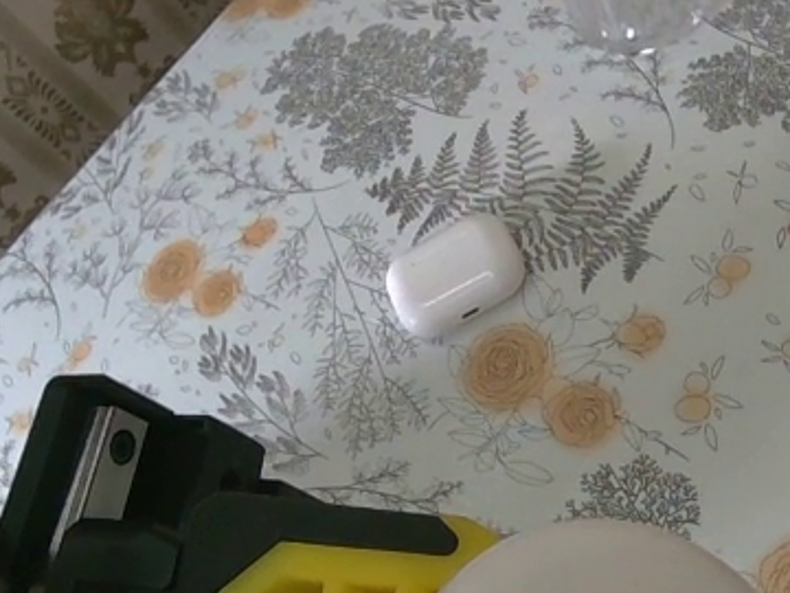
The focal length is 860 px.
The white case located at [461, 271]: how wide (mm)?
58 mm
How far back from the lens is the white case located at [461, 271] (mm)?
363 mm
